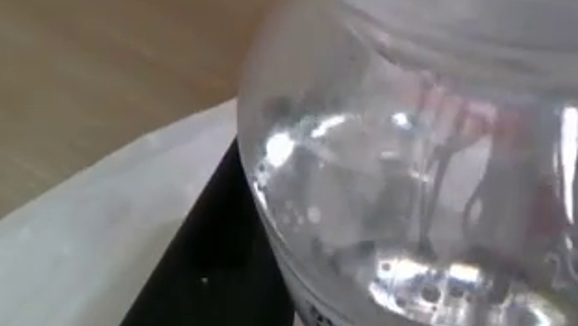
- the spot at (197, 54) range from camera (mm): 360
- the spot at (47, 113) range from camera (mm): 349
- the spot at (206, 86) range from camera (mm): 348
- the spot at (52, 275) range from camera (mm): 196
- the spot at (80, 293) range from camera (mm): 206
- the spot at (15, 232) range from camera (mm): 191
